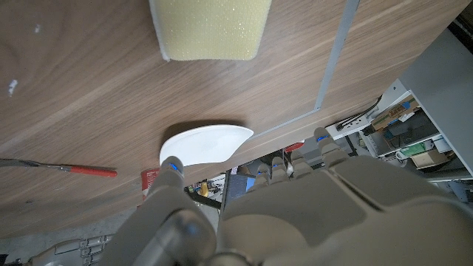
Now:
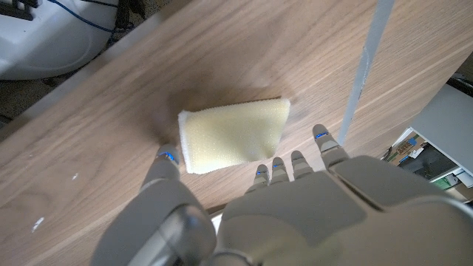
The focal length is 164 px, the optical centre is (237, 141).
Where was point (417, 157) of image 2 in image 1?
[405, 120]
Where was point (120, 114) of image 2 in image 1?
out of view
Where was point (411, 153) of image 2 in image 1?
[401, 116]
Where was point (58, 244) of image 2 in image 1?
[42, 120]
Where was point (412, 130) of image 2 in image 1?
[410, 93]
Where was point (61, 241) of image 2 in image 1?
[44, 117]
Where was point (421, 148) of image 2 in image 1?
[412, 113]
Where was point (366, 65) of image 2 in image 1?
out of view
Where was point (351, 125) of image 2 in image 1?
[343, 50]
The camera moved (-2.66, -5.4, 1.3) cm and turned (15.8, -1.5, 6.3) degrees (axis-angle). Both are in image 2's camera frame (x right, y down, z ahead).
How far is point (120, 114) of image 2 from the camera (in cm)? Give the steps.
Same point in image 1: out of view, so can't triangulate
Depth: about 12.0 cm
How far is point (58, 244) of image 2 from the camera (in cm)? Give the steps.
Same point in image 1: (42, 120)
Lens distortion: small, but non-square pixels can throw off triangulation
Depth: about 20.3 cm
